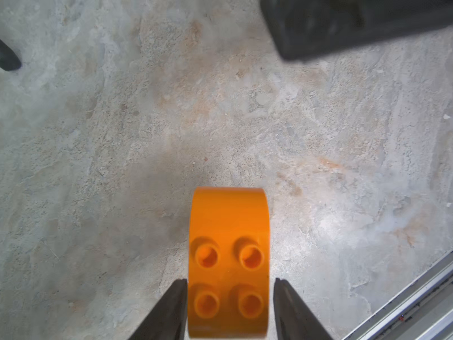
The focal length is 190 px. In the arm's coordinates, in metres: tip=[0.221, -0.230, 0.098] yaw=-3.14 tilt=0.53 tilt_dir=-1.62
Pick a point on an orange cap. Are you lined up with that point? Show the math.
Orange cap: at (229, 223)
Going straight down, the gripper lands at: (232, 286)
Offset right in the image: about -0.002 m
Offset up in the image: about 0.033 m
Image right, in the arm's axes = (cos(yaw), sin(yaw)) = (cos(-3.14), sin(-3.14)) = (-1.000, -0.002)
Image up, in the arm's axes = (-sin(yaw), cos(yaw)) = (0.002, -1.000)
Move = offset right * image right + offset up * image up = -0.002 * (-1.000, -0.002) + 0.033 * (0.002, -1.000) = (0.002, -0.033) m
Goal = tip + move = (0.221, -0.230) + (0.002, -0.033) = (0.223, -0.263) m
Length of the move = sqrt(0.002^2 + (-0.033)^2) = 0.033 m
Lined up (within 0.02 m)? 0.033 >= 0.02, so no
